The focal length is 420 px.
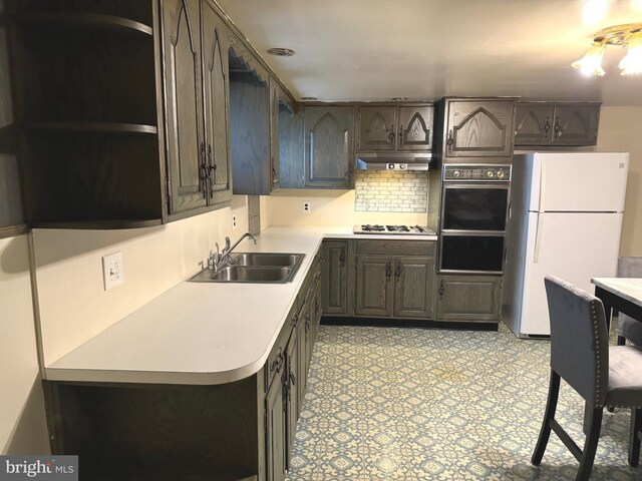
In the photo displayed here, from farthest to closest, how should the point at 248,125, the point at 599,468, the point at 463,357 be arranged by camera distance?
the point at 463,357
the point at 248,125
the point at 599,468

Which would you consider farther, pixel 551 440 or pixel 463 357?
pixel 463 357

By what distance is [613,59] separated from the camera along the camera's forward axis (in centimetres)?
244

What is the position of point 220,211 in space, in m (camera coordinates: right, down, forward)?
(-0.67, -0.19, 2.81)

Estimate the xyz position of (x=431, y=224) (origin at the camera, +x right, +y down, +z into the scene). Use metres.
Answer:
(1.12, -0.16, 4.25)

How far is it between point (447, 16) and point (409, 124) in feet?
7.34

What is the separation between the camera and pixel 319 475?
2.07 metres

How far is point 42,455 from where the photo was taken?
1218 mm

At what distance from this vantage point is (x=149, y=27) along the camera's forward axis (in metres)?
1.20

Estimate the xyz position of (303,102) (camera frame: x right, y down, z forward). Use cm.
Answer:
(-17, -131, 402)

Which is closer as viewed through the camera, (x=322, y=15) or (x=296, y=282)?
(x=322, y=15)

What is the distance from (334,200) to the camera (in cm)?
451

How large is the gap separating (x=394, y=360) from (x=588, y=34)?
8.11 ft

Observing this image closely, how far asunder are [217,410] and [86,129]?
933mm

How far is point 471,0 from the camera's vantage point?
165 centimetres

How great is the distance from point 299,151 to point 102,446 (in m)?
3.19

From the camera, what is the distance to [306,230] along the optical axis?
4180 millimetres

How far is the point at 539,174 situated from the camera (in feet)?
11.9

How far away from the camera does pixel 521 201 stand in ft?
12.7

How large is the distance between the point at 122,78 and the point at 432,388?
104 inches

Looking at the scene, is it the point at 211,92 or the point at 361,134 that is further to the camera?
the point at 361,134

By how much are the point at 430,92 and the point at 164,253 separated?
2.61 m

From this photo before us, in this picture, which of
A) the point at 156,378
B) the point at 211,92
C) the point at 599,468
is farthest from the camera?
the point at 599,468
